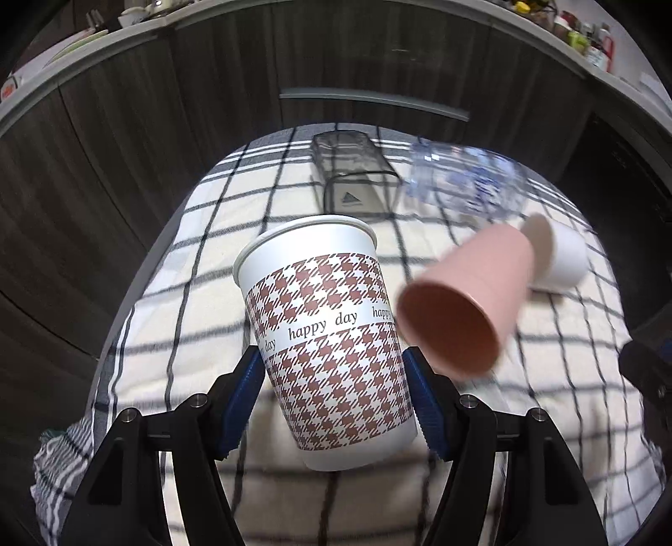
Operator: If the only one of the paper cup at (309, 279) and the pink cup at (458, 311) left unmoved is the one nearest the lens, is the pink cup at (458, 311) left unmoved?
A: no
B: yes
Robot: A
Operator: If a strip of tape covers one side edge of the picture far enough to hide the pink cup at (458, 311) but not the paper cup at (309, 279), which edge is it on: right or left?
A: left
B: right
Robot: B
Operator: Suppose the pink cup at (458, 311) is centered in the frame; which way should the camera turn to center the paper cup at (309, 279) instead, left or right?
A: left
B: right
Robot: A
